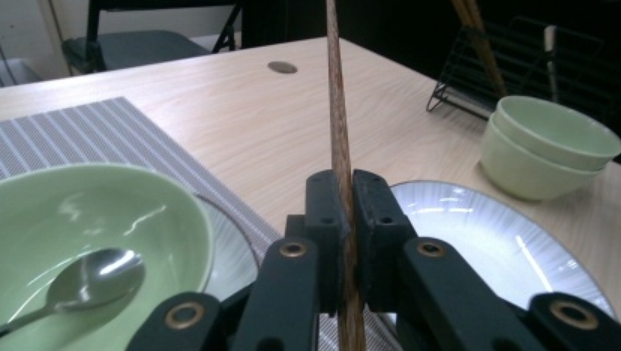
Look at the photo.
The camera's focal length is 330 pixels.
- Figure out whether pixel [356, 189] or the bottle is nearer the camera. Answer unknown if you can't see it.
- unknown
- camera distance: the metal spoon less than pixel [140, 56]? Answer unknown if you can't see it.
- yep
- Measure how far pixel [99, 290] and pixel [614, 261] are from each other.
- 43.9 centimeters
